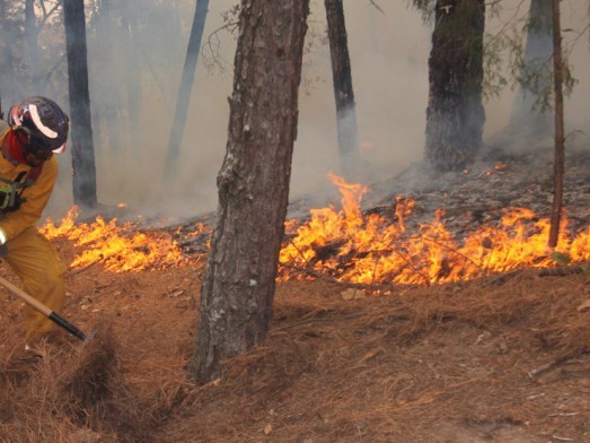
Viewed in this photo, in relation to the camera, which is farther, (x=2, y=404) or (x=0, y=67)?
(x=0, y=67)

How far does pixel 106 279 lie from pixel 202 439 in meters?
4.50

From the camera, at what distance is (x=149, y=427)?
3.90 metres

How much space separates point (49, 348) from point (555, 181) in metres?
4.51

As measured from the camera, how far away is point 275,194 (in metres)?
4.11

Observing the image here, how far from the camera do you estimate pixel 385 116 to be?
19.7 meters

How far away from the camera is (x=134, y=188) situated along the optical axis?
2050 cm

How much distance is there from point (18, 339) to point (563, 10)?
14474mm

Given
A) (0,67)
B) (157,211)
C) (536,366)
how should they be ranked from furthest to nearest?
(0,67) → (157,211) → (536,366)

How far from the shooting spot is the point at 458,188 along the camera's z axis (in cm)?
885

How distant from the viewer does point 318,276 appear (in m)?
5.82

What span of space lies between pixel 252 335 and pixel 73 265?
5424mm

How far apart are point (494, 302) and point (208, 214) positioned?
288 inches

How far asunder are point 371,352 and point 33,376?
2.22m

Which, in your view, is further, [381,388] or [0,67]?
[0,67]

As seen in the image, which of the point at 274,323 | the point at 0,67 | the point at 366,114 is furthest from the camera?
the point at 0,67

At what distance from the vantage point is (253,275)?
4.20 meters

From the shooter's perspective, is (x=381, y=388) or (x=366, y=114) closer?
(x=381, y=388)

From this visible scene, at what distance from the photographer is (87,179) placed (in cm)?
1383

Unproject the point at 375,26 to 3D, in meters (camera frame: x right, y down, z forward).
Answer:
(3.23, -7.83, 24.98)

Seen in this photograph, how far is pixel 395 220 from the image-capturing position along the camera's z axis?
7.95 metres

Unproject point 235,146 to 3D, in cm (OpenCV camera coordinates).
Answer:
(-38, -48, 403)

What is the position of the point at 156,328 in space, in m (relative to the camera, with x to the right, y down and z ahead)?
(-1.21, 0.93, 5.53)
